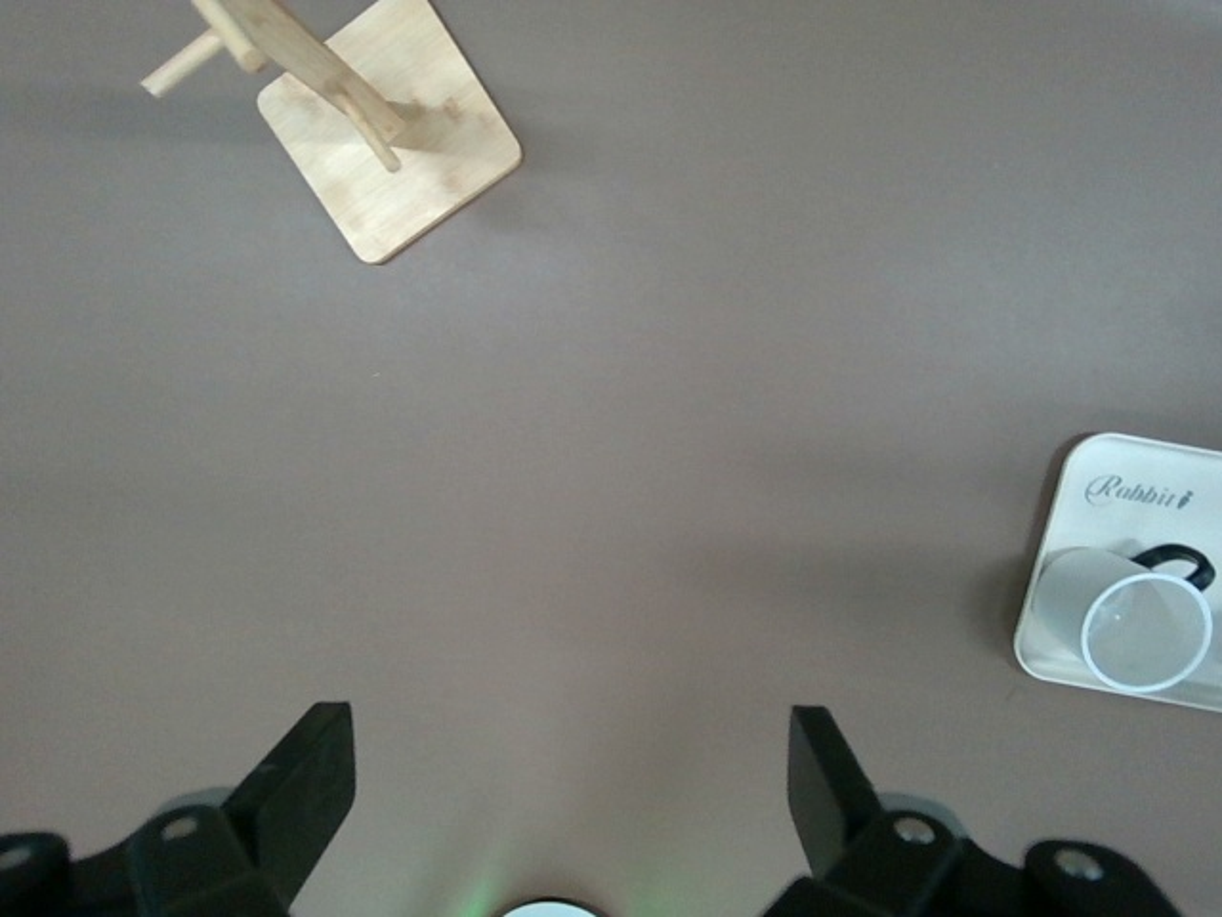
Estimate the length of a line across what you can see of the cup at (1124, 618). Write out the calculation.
Physical span ≈ 10.2 cm
Edge pixels: (1124, 556), (1124, 690)
Span in pixels = 690 - 556 = 134 px
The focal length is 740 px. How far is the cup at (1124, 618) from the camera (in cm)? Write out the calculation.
Depth = focal length × physical span / span in pixels = 740 × 10.2 / 134 = 56.3 cm
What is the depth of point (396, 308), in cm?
62.3
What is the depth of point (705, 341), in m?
0.616
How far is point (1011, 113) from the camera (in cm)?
57.7
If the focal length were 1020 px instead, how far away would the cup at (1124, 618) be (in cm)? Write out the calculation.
Depth = focal length × physical span / span in pixels = 1020 × 10.2 / 134 = 77.6 cm
